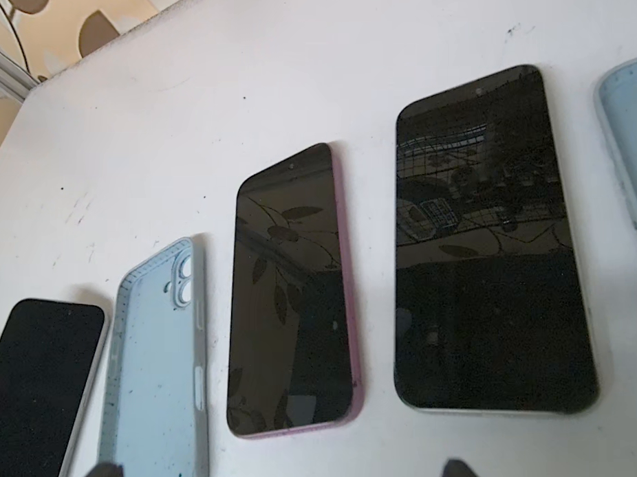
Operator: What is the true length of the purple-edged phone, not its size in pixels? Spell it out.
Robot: Fourteen centimetres
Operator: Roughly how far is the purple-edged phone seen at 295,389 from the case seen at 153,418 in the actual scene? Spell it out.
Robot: Ten centimetres
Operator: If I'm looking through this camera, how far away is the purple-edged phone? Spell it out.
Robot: Twenty-one centimetres
